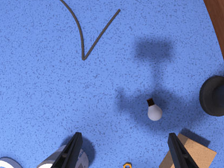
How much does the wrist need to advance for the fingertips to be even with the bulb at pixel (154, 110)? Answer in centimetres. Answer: approximately 17 cm
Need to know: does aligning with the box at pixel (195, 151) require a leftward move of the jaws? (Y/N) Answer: N
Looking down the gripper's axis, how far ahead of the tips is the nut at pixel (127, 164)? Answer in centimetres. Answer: approximately 13 cm
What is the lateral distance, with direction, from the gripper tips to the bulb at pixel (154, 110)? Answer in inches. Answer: 2 in to the right
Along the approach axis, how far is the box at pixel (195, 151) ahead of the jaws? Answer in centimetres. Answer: approximately 11 cm
